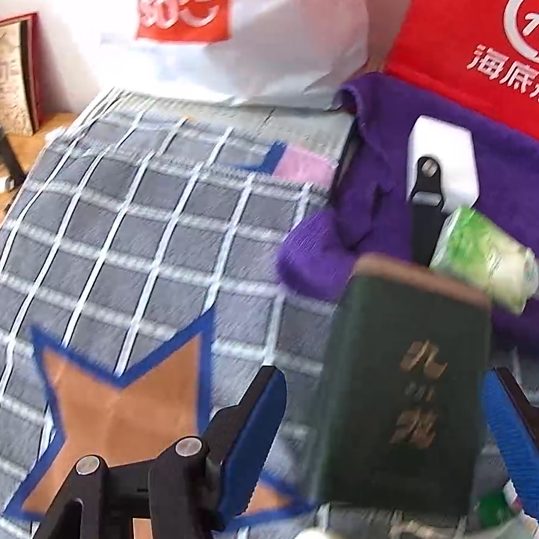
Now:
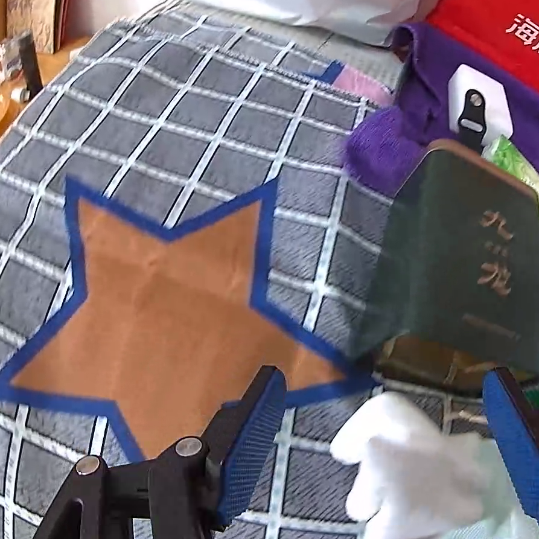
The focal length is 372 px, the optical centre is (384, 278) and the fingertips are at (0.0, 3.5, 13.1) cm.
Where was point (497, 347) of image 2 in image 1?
[416, 499]
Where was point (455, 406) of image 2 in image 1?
[406, 516]
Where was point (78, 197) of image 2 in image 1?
[43, 346]
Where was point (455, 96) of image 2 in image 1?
[410, 161]
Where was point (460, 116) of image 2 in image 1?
[412, 190]
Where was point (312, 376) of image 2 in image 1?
[259, 501]
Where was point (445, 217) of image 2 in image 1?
[361, 365]
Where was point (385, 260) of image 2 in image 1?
[320, 390]
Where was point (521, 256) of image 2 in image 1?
[457, 386]
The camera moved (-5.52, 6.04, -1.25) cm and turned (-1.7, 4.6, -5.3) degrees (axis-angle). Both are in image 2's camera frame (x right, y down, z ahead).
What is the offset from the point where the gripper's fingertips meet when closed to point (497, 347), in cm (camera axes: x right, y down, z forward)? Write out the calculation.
Same point in image 1: (416, 499)
Lens distortion: too large to triangulate
Depth by eye ≈ 15.0 cm
Right of the camera ≈ 4.7 cm
Down from the camera ≈ 2.9 cm
From the fingertips = (right, down, depth) − fingertips = (4.7, 2.9, 15.0) − (0.0, 3.5, 13.1) = (4.7, -0.6, 1.9) cm
If I closed now, would that point be between the fingertips? no
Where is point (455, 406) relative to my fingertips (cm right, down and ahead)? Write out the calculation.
Same point in image 1: (406, 516)
Lens distortion: noticeable, but triangulation still works here
With the camera's turn undone = (406, 516) rotated by (1.7, -4.6, 5.3) degrees = (355, 501)
Parallax in x = 355 − 455 = -100 px
Pixels from centre = 355 − 384 = -29 px
Depth = (focal length × move right − pixels from centre × move ahead) ÷ parallax = (372 × (-5.52) − (-29) × (-1.25)) ÷ (-100) = (-2053.44 − 36.25) ÷ (-100) = -2089.69 ÷ (-100) = 20.9 cm
Right of the camera ≈ 4.2 cm
Down from the camera ≈ 7.6 cm
From the fingertips = (right, down, depth) − fingertips = (4.2, 7.6, 20.9) − (0.0, 3.5, 13.1) = (4.2, 4.1, 7.8) cm
If I closed now, would that point be between the fingertips? no
